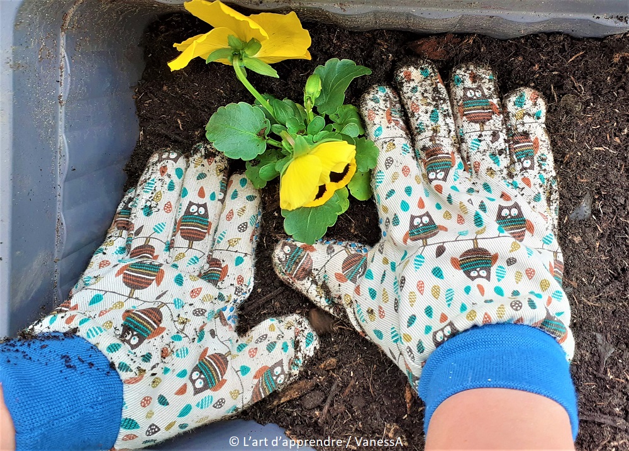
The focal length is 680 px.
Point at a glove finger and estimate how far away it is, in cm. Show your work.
Position in the image: (390, 158)
Opposite edges: (382, 85), (400, 240)
Span in the image = √((400 - 382)² + (240 - 85)²) = 156 px
True span ≈ 10.2 cm
Depth = focal length · true span / span in the image = 680 · 10.2 / 156 = 44.5 cm
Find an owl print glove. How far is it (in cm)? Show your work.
Position in the image: (455, 242)
Opposite edges: (429, 63), (467, 388)
Span in the image = √((467 - 429)² + (388 - 63)²) = 327 px
True span ≈ 20.5 cm
Depth = focal length · true span / span in the image = 680 · 20.5 / 327 = 42.6 cm
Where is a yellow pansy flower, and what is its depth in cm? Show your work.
Position in the image: (317, 175)
Opposite edges: (279, 203), (355, 146)
Span in the image = √((355 - 279)² + (203 - 146)²) = 95 px
True span ≈ 5.0 cm
Depth = focal length · true span / span in the image = 680 · 5.0 / 95 = 35.8 cm
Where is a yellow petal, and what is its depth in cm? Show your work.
Position in the image: (200, 47)
Opposite edges: (168, 63), (232, 32)
Span in the image = √((232 - 168)² + (63 - 32)²) = 71 px
True span ≈ 3.7 cm
Depth = focal length · true span / span in the image = 680 · 3.7 / 71 = 35.4 cm
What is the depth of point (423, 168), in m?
0.452
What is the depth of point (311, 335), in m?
0.459
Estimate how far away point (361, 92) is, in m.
0.458
